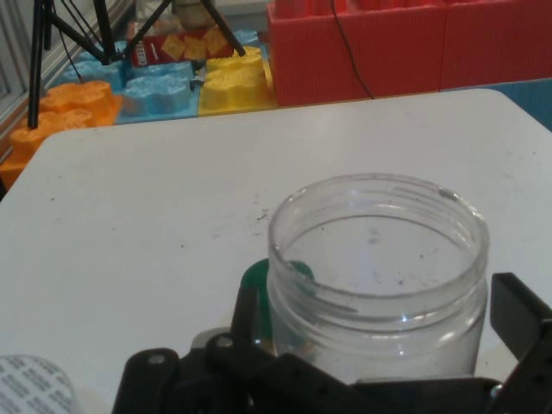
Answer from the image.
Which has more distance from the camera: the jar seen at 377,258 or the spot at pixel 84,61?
The spot at pixel 84,61.
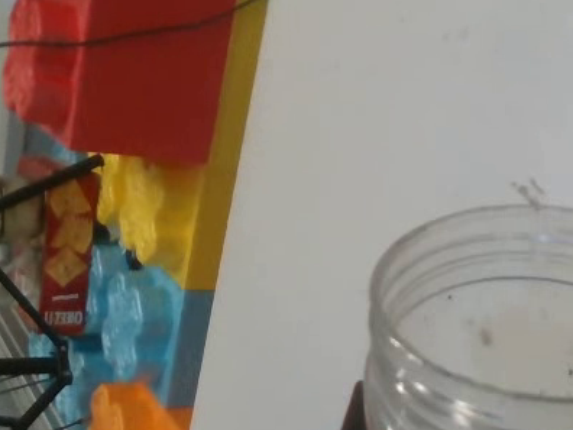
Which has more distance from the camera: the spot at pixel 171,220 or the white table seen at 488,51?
The spot at pixel 171,220.
